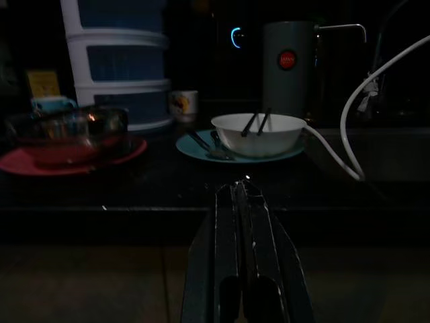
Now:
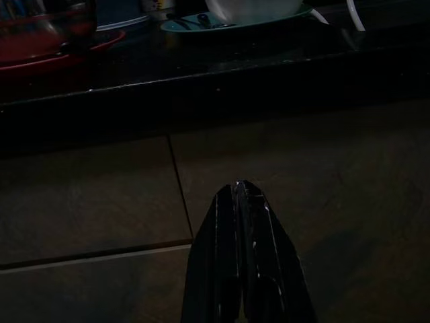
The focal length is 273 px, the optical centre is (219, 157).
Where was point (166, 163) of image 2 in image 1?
[156, 270]
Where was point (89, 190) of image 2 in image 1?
[83, 283]
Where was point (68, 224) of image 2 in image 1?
[56, 310]
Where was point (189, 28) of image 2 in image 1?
[202, 146]
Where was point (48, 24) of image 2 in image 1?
[87, 140]
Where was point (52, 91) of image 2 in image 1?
[75, 202]
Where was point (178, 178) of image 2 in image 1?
[165, 284]
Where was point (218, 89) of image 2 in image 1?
hidden
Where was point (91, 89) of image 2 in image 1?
[104, 207]
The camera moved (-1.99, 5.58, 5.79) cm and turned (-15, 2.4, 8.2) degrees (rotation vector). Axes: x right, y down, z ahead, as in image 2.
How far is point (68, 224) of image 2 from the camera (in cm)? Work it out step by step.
Match in image 1: (56, 310)
Lens distortion: too large to triangulate
Estimated depth ≈ 35.1 cm
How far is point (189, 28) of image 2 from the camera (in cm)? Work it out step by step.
Match in image 1: (202, 146)
Lens distortion: small
Corrected for the turn = (202, 146) rotated by (15, -2.4, -8.2) degrees = (183, 76)
Parallax in y = 76 − 28 = 48 px
Pixels from centre = 76 − 157 = -81 px
Depth = (focal length × move down − pixels from centre × move ahead) / parallax = (273 × 5.58 − (-81) × 5.79) / 48 = (1523.34 − (-468.99)) / 48 = 1992.33 / 48 = 41.5 cm
